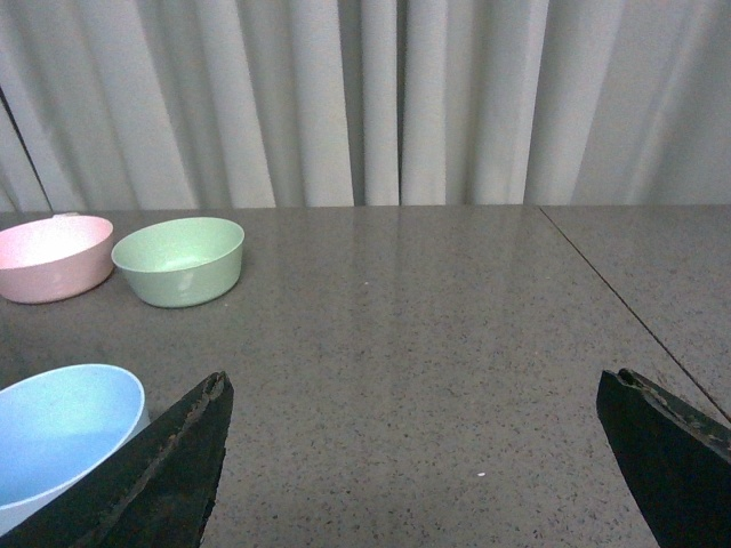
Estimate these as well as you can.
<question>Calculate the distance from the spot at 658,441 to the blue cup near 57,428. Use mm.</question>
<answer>About 254 mm apart.</answer>
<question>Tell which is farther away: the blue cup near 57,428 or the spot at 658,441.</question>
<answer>The blue cup near 57,428 is further away.</answer>
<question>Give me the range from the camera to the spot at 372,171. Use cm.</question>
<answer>The spot at 372,171 sits about 62.1 cm away.</answer>
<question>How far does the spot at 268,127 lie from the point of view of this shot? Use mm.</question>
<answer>Close to 601 mm.</answer>
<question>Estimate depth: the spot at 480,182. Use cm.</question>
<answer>Its depth is about 62.8 cm.</answer>
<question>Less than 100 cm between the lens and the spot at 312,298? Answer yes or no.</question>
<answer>Yes</answer>
